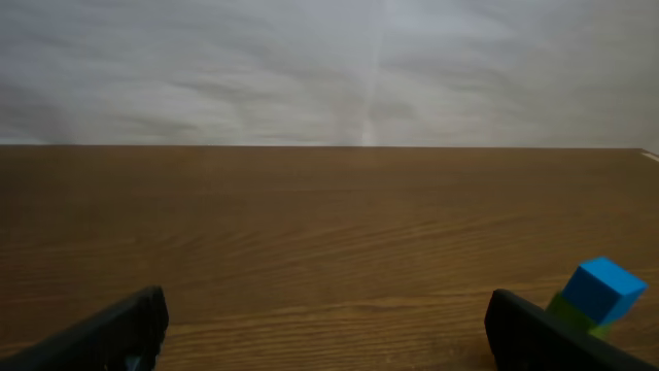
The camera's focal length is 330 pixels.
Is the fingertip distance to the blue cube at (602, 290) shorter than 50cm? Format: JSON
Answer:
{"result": true}
